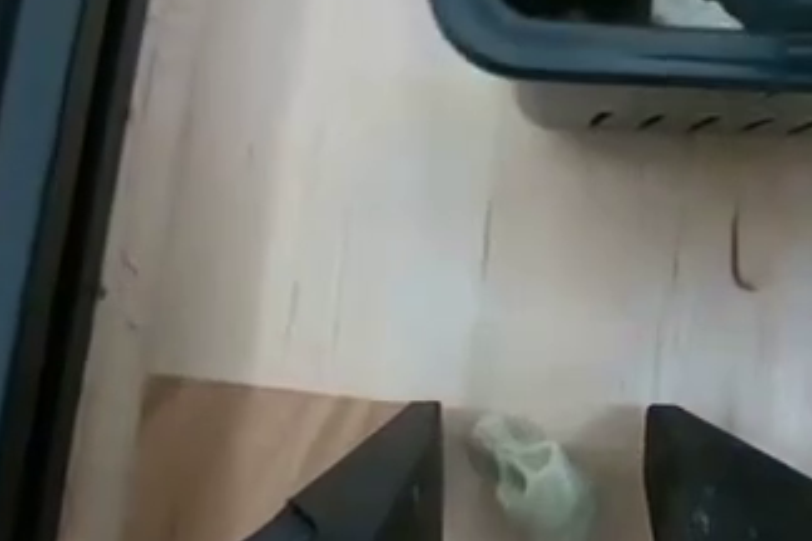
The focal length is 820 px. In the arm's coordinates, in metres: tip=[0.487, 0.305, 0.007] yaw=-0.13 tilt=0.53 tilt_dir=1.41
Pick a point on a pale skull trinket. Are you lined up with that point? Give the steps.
Pale skull trinket: pixel (535, 482)
Spot straight below the gripper: (547, 439)
Error right in the image: about -0.002 m
Error up in the image: about -0.006 m
Image right, in the arm's axes = (cos(yaw), sin(yaw)) = (cos(-0.13), sin(-0.13)) = (0.992, -0.130)
Image up, in the arm's axes = (-sin(yaw), cos(yaw)) = (0.130, 0.992)
Move = error right * image right + error up * image up = -0.002 * (0.992, -0.130) + (-0.006) * (0.130, 0.992) = (-0.003, -0.006) m
New position = tip + move = (0.487, 0.305) + (-0.003, -0.006) = (0.484, 0.299) m
Length of the move = sqrt((-0.003)^2 + (-0.006)^2) = 0.007 m
Lined up (within 0.02 m)? 0.007 < 0.02, so yes
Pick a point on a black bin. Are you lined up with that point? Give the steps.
Black bin: pixel (793, 53)
Spot straight below the gripper: (547, 439)
Error right in the image: about 0.016 m
Error up in the image: about 0.030 m
Image right, in the arm's axes = (cos(yaw), sin(yaw)) = (cos(-0.13), sin(-0.13)) = (0.992, -0.130)
Image up, in the arm's axes = (-sin(yaw), cos(yaw)) = (0.130, 0.992)
Move = error right * image right + error up * image up = 0.016 * (0.992, -0.130) + 0.030 * (0.130, 0.992) = (0.020, 0.028) m
New position = tip + move = (0.487, 0.305) + (0.020, 0.028) = (0.507, 0.333) m
Length of the move = sqrt(0.020^2 + 0.028^2) = 0.034 m
Lined up (within 0.02 m)? 0.034 >= 0.02, so no
